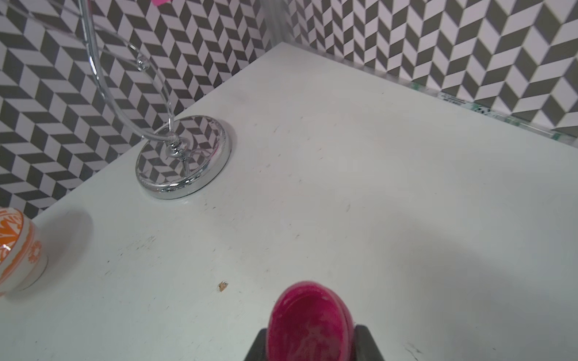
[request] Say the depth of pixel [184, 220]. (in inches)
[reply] 12.9
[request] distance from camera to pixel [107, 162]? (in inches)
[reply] 18.5
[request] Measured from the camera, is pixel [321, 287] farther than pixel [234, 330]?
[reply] No
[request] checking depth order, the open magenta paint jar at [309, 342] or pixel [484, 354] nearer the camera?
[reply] open magenta paint jar at [309, 342]
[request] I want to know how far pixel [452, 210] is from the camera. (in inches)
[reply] 10.4
